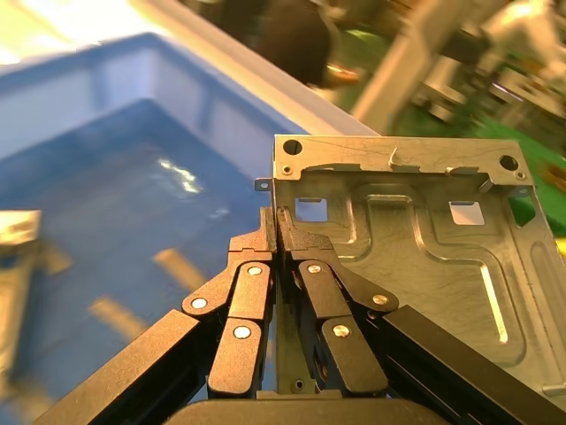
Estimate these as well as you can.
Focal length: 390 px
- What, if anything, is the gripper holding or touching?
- The gripper is pinching the edge of a thin metal panel.
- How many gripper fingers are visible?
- Two fingers
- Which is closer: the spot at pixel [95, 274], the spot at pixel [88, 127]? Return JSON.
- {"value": "spot at pixel [95, 274]"}
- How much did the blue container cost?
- Can't tell from the photo
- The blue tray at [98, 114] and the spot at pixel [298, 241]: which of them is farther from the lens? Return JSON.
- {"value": "blue tray at [98, 114]"}
